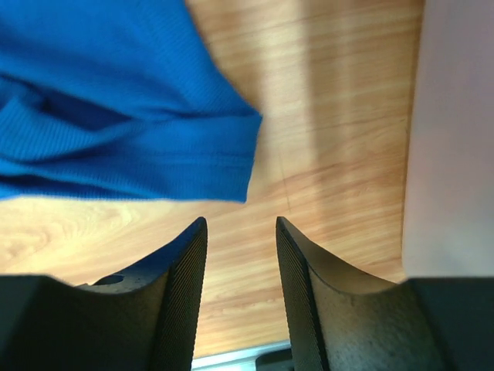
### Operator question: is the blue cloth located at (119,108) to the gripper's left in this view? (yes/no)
yes

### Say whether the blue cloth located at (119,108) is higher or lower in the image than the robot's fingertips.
higher

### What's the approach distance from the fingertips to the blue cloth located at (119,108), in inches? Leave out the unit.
1.5

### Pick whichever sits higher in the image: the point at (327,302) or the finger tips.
the finger tips

